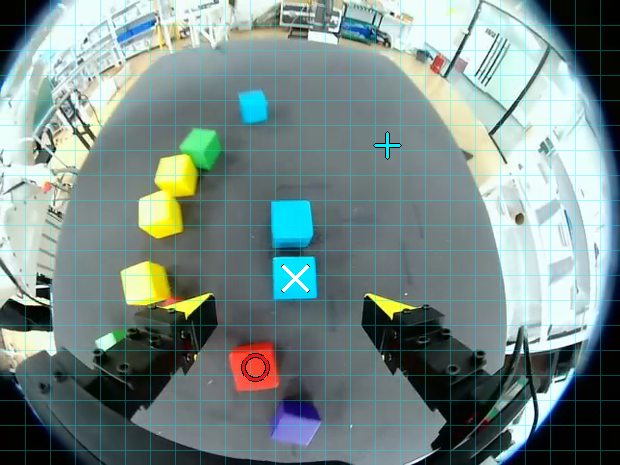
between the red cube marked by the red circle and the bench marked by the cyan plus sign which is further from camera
the bench
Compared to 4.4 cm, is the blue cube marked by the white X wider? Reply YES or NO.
NO
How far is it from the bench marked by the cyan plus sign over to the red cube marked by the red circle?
28.1 cm
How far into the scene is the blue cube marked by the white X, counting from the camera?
13.9 cm
